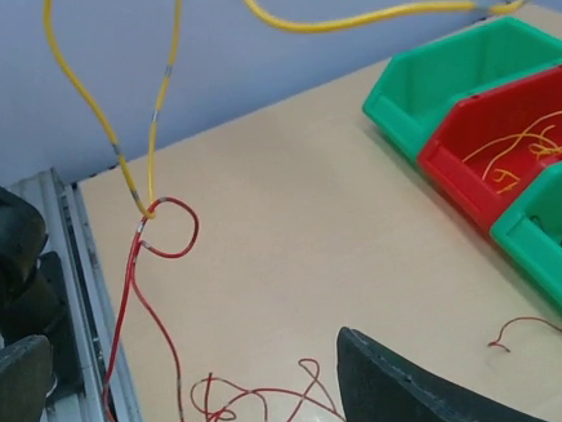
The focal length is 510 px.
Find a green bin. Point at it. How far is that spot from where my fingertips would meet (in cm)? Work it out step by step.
Where the fingertips would meet: at (192, 343), depth ≈ 14.9 cm
Green bin: at (427, 79), depth ≈ 58.0 cm
Forward = object depth - fingertip depth = 58.0 - 14.9 = 43.1 cm
Right of the fingertips ≈ 25.5 cm
Down from the fingertips ≈ -24.6 cm
Straight-line distance = √(forward² + right² + down²) = √(43.1² + 25.5² + (-24.6)²) = 55.8 cm
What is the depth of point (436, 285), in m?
0.440
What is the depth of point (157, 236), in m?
0.574
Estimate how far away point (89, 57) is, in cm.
64.6
